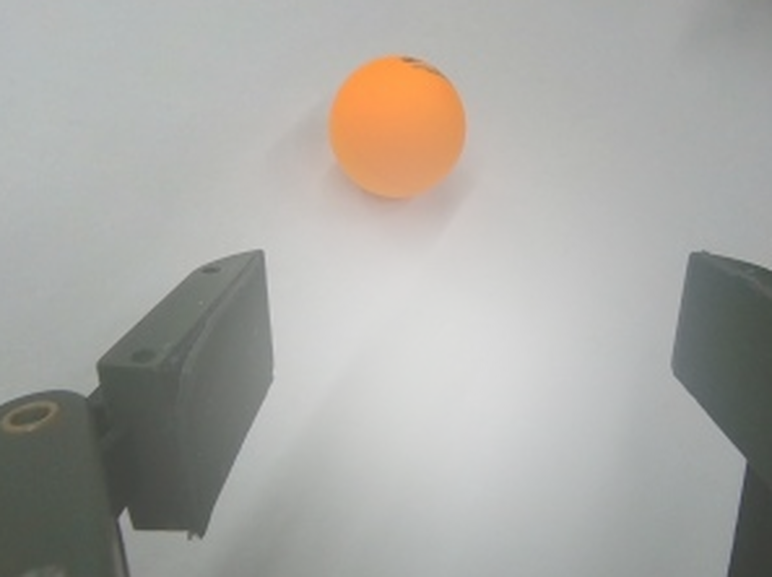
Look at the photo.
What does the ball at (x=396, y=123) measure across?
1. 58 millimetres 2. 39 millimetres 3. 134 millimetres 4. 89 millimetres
2
